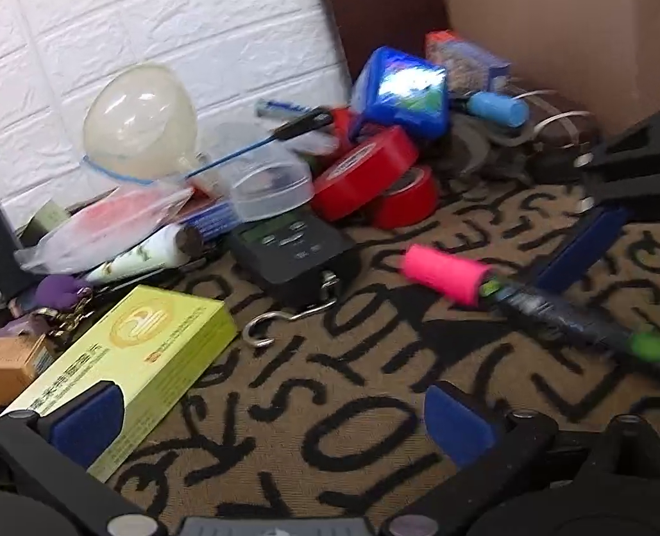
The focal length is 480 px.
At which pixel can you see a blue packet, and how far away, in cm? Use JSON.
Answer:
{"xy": [403, 94], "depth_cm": 27.1}

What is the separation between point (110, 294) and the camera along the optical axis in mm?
237

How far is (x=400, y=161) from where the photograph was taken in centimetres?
25.2

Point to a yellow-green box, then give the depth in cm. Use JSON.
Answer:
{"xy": [140, 360], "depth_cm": 17.9}

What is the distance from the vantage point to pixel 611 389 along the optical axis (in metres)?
0.14

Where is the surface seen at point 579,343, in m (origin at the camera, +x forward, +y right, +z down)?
(0.161, 0.091, 0.026)

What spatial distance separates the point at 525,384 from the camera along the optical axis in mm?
154

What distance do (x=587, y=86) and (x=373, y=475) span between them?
28.3cm

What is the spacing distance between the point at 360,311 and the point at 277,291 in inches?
1.41

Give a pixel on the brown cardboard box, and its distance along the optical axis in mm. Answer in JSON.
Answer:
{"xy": [582, 33], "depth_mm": 265}

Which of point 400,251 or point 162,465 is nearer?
point 162,465

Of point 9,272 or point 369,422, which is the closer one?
point 369,422

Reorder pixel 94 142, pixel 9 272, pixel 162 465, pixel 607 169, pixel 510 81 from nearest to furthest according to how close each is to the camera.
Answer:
pixel 162 465, pixel 607 169, pixel 9 272, pixel 94 142, pixel 510 81

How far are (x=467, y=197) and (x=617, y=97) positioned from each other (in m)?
0.13

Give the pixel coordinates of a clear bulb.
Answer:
(140, 123)

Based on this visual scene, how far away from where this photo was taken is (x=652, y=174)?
15.3cm

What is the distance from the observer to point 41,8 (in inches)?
14.17

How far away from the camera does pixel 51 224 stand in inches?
9.98

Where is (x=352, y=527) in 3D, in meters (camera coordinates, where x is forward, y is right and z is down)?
(0.060, 0.004, 0.035)

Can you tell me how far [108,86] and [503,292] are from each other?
250 millimetres

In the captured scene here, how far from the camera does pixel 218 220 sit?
0.24 metres
